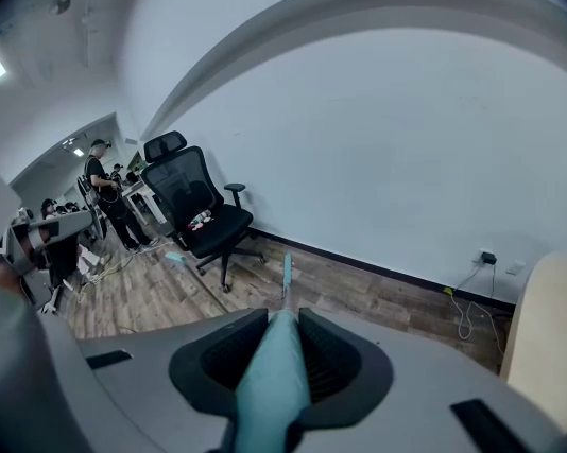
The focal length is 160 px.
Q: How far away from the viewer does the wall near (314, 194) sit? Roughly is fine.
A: Around 38 inches.
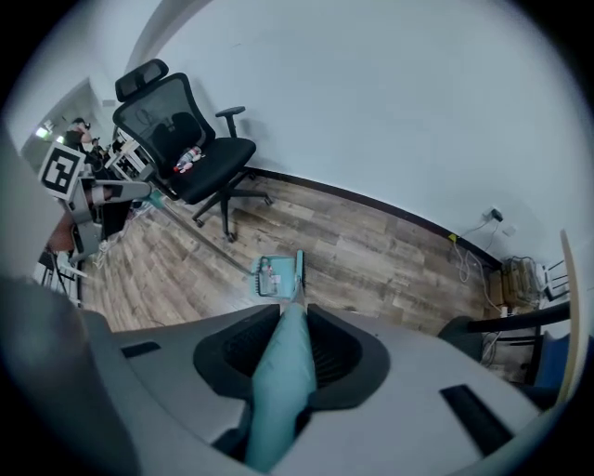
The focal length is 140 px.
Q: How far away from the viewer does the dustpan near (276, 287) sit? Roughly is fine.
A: Around 30 inches.
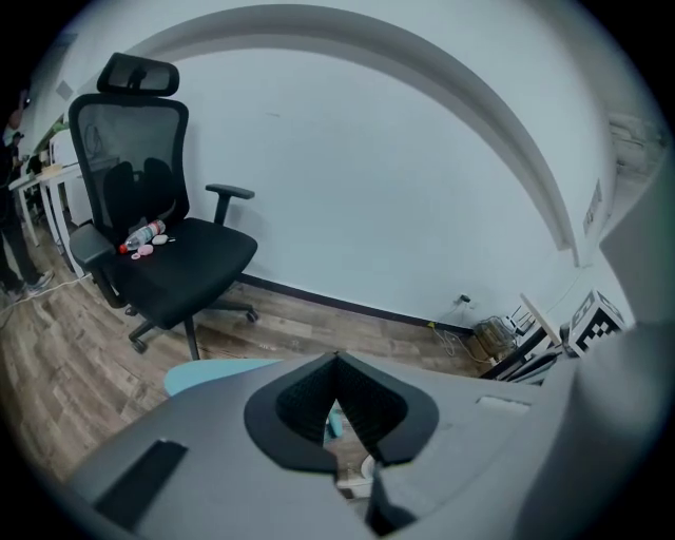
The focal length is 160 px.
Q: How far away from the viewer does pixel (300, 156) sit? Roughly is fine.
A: Around 24 inches.
